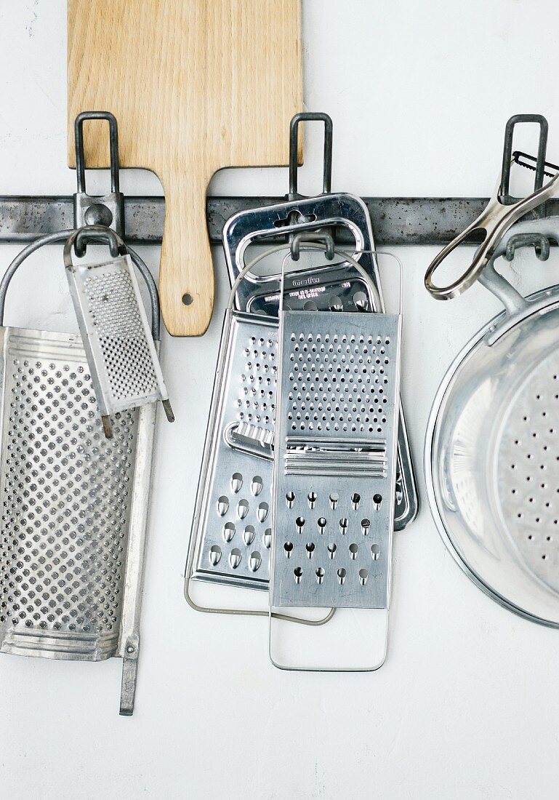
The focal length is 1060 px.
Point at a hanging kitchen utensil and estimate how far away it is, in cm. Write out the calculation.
Position in the image: (334, 471)
Opposite edges: (324, 670), (346, 257)
Size in pixels = sqrt((346 - 324)^2 + (670 - 257)^2) = 414 px
Physical size ≈ 26.4 cm
Depth = focal length * physical size / size in pixels = 1060 * 26.4 / 414 = 67.6 cm
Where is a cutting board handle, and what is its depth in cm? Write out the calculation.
Position in the image: (186, 257)
Opposite edges: (185, 175), (186, 335)
Size in pixels = sqrt((186 - 185)^2 + (335 - 175)^2) = 160 px
Physical size ≈ 10.3 cm
Depth = focal length * physical size / size in pixels = 1060 * 10.3 / 160 = 68.2 cm
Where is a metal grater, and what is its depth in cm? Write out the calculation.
Position in the image: (244, 448)
Opposite edges: (217, 582), (323, 270)
Size in pixels = sqrt((323 - 217)^2 + (582 - 270)^2) = 330 px
Physical size ≈ 21.4 cm
Depth = focal length * physical size / size in pixels = 1060 * 21.4 / 330 = 68.7 cm
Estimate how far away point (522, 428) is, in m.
0.699
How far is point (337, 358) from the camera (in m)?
0.681
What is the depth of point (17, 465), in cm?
67.9
